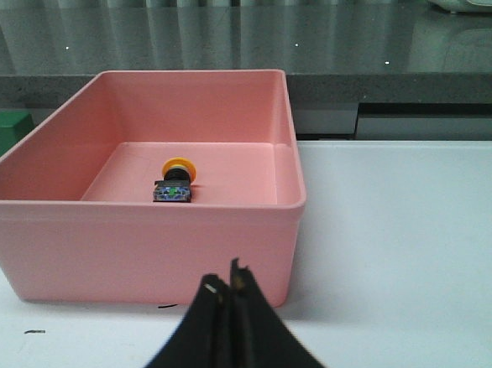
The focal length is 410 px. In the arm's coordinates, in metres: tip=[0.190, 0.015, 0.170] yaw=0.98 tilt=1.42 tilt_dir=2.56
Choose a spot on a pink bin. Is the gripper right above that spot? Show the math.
Pink bin: at (140, 242)
Spot straight below the gripper: below the image
Gap right in the image ≈ -0.065 m
Gap up in the image ≈ 0.148 m
Image right, in the arm's axes = (cos(yaw), sin(yaw)) = (cos(0.98), sin(0.98)) = (0.557, 0.830)
Image up, in the arm's axes = (-sin(yaw), cos(yaw)) = (-0.830, 0.557)
Move = gap right * image right + gap up * image up = -0.065 * (0.557, 0.830) + 0.148 * (-0.830, 0.557) = (-0.159, 0.028) m
Goal = tip + move = (0.190, 0.015) + (-0.159, 0.028) = (0.031, 0.043) m
Distance to move = sqrt((-0.159)^2 + 0.028^2) = 0.161 m
Lined up (within 0.02 m)? 0.161 >= 0.02, so no
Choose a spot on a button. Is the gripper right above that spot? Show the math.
Button: at (175, 182)
Spot straight below the gripper: below the image
Gap right in the image ≈ -0.059 m
Gap up in the image ≈ 0.291 m
Image right, in the arm's axes = (cos(yaw), sin(yaw)) = (cos(0.98), sin(0.98)) = (0.557, 0.830)
Image up, in the arm's axes = (-sin(yaw), cos(yaw)) = (-0.830, 0.557)
Move = gap right * image right + gap up * image up = -0.059 * (0.557, 0.830) + 0.291 * (-0.830, 0.557) = (-0.274, 0.113) m
Goal = tip + move = (0.190, 0.015) + (-0.274, 0.113) = (-0.084, 0.128) m
Distance to move = sqrt((-0.274)^2 + 0.113^2) = 0.296 m
Lined up (within 0.02 m)? 0.296 >= 0.02, so no
